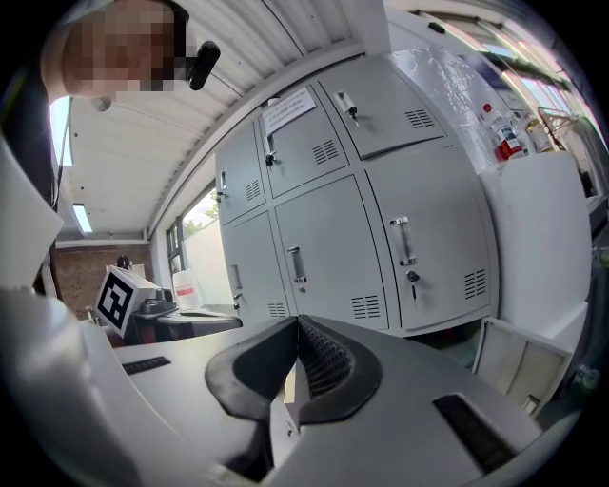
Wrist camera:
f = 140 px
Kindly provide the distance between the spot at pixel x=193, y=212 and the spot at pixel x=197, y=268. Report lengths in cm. It's about 104.1 cm.
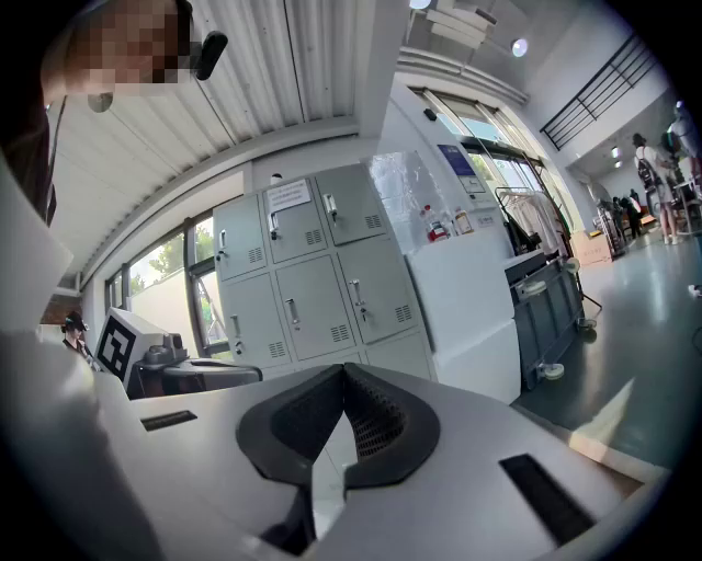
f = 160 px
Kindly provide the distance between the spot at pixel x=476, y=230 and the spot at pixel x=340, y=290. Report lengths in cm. It's about 76.3 cm.
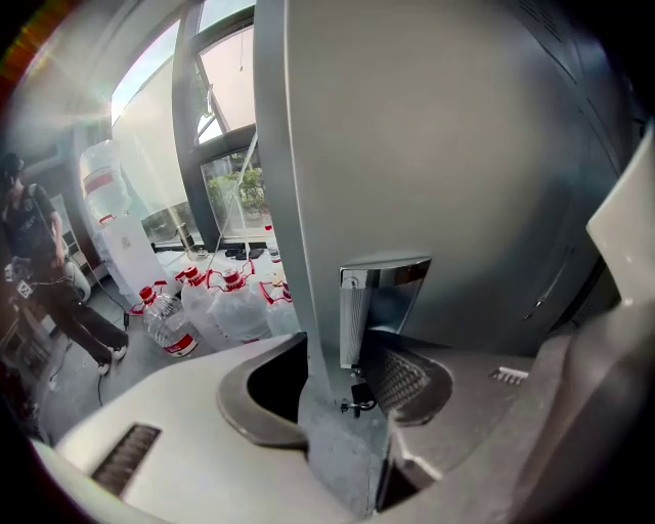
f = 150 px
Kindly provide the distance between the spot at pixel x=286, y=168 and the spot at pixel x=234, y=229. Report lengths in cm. It's about 117.7 cm.
